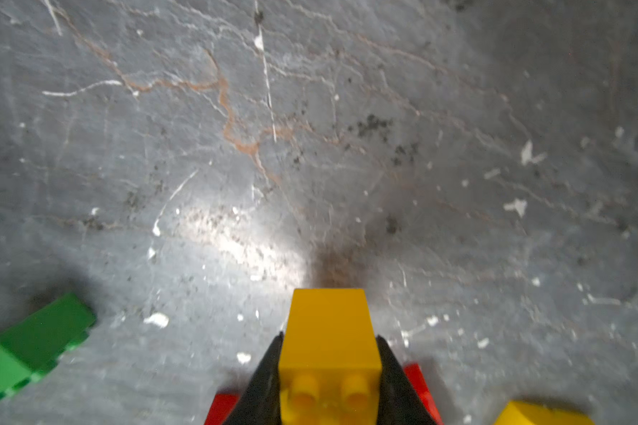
forward reach from the jaw tips to the long green lego brick near column 51, row 333 (millimeters): 13
sideways move to the long green lego brick near column 51, row 333 (millimeters; use signs: + is right): -131
